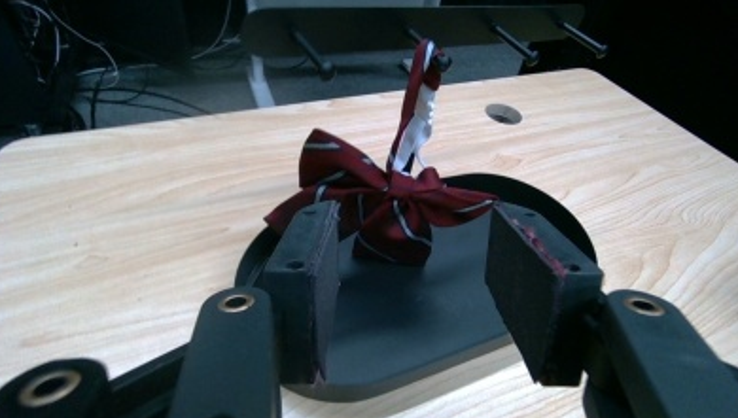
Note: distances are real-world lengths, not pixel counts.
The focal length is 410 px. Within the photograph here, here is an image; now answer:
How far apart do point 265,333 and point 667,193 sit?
0.534 meters

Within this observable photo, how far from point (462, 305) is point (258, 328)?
282 mm

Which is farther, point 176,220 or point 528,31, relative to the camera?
point 176,220

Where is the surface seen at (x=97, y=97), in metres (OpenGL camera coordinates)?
(-1.016, 0.418, -1.544)

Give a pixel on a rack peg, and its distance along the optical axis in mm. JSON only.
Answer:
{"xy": [441, 61], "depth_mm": 208}

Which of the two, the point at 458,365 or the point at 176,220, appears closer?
the point at 458,365

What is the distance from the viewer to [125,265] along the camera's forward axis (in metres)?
0.317

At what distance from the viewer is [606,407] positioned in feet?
0.213

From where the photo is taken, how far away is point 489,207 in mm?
271

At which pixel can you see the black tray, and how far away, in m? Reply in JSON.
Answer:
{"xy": [419, 316], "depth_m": 0.312}

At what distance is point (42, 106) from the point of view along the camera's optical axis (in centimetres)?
128.6

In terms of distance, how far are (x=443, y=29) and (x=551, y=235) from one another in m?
0.193

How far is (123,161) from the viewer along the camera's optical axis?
15.66 inches

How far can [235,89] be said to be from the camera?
169.9 centimetres

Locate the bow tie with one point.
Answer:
(381, 199)

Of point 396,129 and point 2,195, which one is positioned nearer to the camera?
point 2,195

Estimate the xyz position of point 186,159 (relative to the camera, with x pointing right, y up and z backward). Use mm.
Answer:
(-181, 49, -410)

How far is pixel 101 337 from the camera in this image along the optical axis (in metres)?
0.277

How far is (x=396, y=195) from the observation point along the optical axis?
0.270 m

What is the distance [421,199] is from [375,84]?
5.504ft
